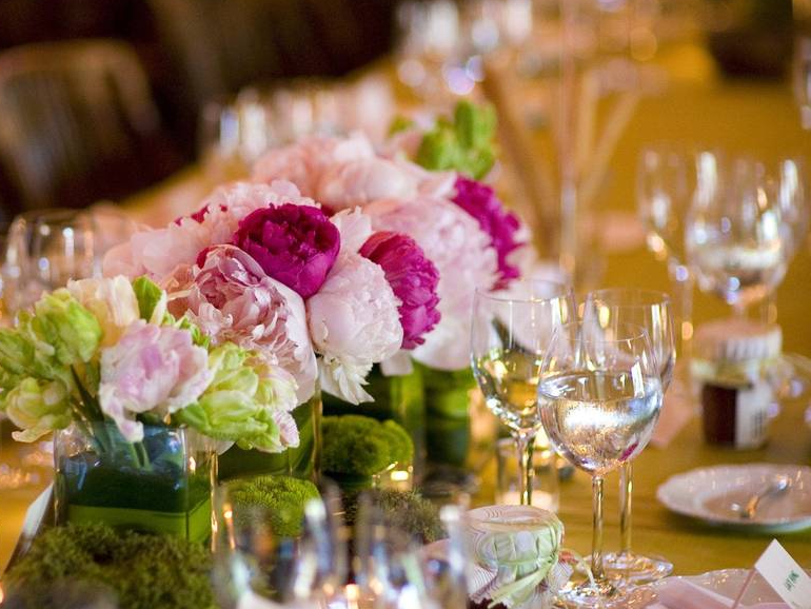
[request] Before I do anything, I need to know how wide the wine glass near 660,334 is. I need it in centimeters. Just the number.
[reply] 6.5
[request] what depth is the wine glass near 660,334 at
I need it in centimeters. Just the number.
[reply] 141.6
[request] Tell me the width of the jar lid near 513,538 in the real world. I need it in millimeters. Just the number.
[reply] 58
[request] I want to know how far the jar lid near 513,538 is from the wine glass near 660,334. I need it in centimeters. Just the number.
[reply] 20.1
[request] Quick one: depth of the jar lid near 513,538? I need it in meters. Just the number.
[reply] 1.299
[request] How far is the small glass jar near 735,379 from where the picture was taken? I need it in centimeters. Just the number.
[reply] 173.6
